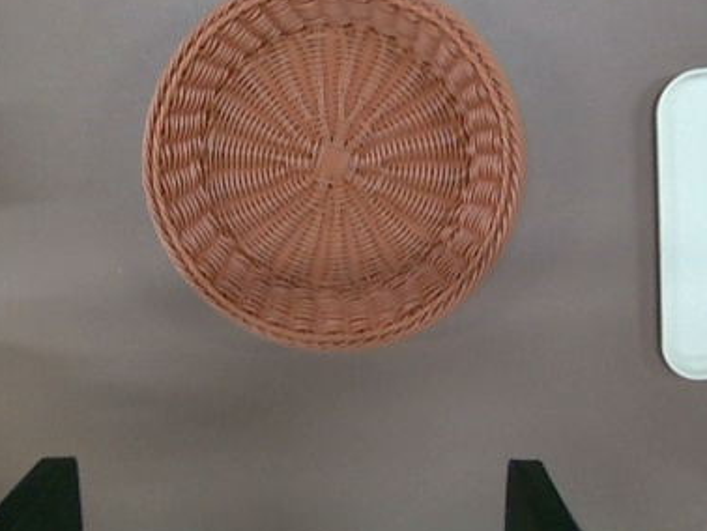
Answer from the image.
Find the depth of the basket seen at (333, 159). Answer in a sentence. -> I'd estimate 59.9 centimeters.
How far off is pixel (386, 515) from whoever took this picture? Answer in a sentence. -> It's roughly 68.2 centimeters from the lens.
I'm trying to figure out if pixel (257, 47) or pixel (580, 479) is closer to the camera. Which? Answer in a sentence. -> Pretty sure it's pixel (257, 47).
